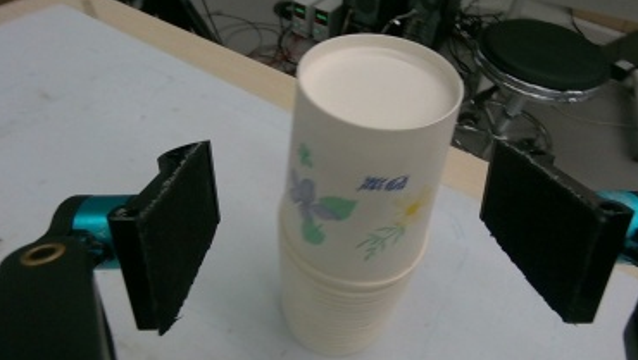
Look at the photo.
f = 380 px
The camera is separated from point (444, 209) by 0.313 m.
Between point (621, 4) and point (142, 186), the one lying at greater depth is point (621, 4).
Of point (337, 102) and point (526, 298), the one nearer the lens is point (337, 102).
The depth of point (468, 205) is 0.317 m.
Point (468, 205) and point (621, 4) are 1.625 m apart.
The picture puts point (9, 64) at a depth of 0.411 m.
